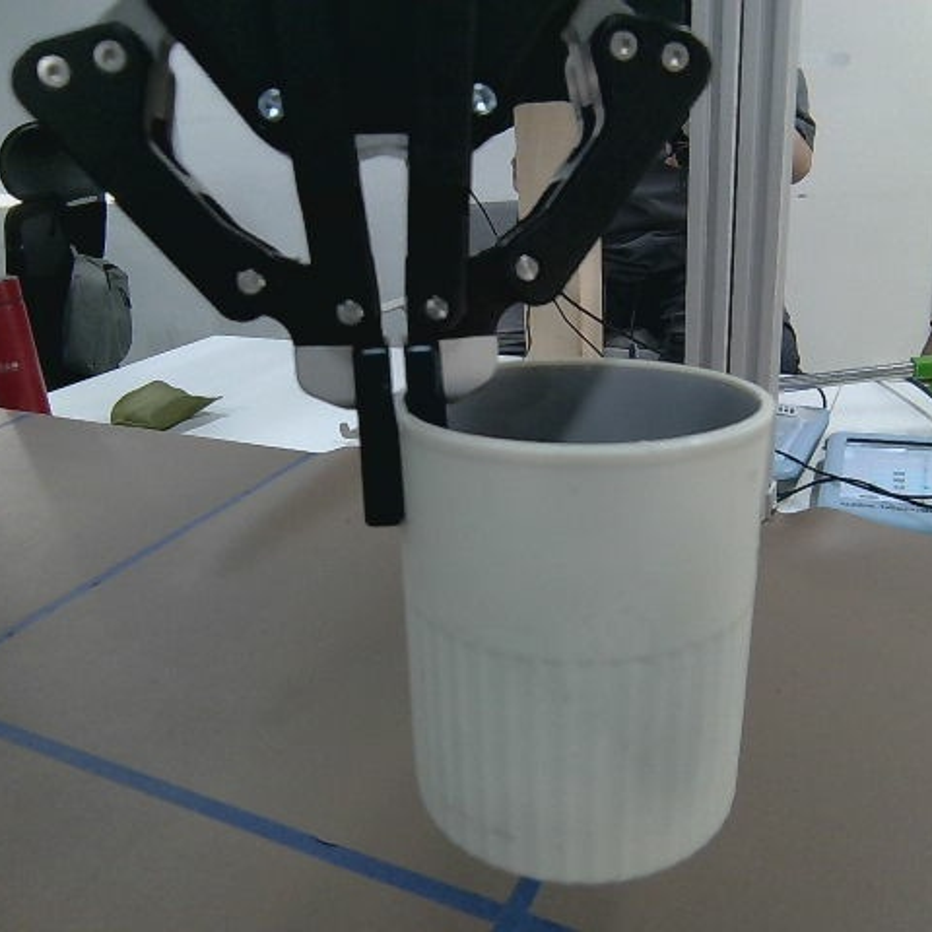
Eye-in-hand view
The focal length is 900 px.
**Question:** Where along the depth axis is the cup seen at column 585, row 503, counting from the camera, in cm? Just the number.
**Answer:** 15.9

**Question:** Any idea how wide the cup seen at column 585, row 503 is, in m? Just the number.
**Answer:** 0.072

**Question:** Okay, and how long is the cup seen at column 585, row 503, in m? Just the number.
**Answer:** 0.122

